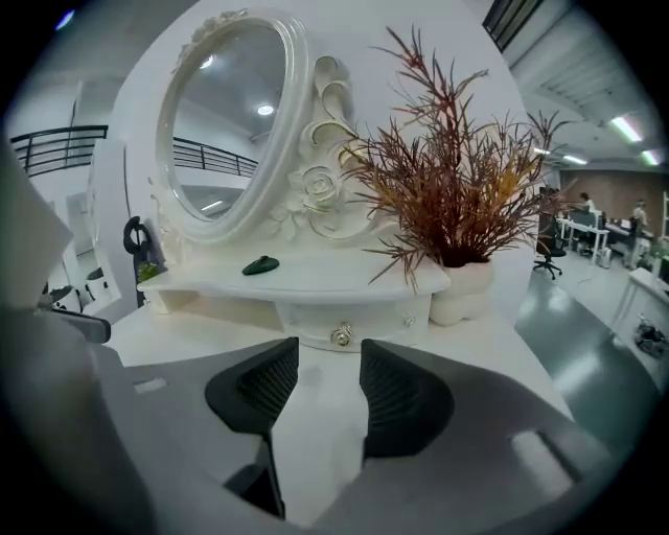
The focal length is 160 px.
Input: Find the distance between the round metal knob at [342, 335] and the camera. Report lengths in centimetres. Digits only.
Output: 14.5
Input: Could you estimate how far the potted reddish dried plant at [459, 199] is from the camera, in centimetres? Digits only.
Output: 11.8
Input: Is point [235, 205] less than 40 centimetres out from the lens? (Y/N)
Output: Y.
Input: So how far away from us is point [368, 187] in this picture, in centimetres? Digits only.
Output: 20.3
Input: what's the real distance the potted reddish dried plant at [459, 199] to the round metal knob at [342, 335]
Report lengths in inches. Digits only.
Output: 6.8
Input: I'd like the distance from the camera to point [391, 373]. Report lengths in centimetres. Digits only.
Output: 6.4
